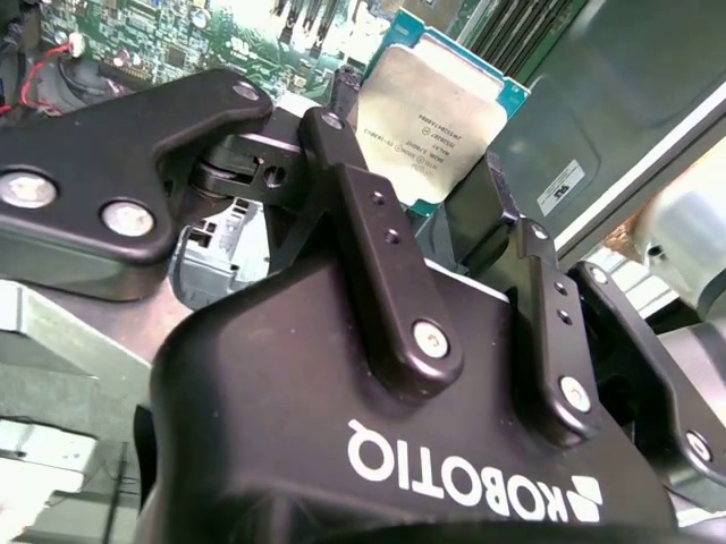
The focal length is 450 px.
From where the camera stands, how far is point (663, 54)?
207mm

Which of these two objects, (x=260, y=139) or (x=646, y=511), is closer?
(x=646, y=511)

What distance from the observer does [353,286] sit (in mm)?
70

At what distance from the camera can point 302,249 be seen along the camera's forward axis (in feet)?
0.295

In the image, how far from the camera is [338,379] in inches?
2.31

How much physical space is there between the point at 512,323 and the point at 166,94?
0.077 metres

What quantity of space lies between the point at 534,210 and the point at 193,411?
24.3 cm

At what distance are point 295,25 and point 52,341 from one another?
27.6 centimetres

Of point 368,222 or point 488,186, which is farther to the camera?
point 488,186

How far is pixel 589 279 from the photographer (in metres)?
0.108

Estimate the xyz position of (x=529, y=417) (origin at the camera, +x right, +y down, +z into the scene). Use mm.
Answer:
(25, 22, 68)

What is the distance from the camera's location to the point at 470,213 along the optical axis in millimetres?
131

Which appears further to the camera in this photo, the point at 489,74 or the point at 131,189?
the point at 489,74

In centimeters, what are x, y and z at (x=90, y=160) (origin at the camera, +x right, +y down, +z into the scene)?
(-3.8, -1.6, 6.3)

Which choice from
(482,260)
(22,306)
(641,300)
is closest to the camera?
(22,306)

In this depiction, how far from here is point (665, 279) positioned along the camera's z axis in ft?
1.361

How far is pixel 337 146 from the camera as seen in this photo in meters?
0.095

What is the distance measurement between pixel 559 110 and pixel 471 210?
178 millimetres

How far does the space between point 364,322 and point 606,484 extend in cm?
4.5

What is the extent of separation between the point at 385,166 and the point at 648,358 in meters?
0.084

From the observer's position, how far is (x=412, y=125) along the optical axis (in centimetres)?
12.8

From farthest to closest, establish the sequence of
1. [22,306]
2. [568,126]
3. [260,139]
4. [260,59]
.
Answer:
[260,59] > [568,126] > [260,139] > [22,306]

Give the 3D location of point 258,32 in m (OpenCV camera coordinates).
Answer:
(-0.068, -0.155, 0.291)
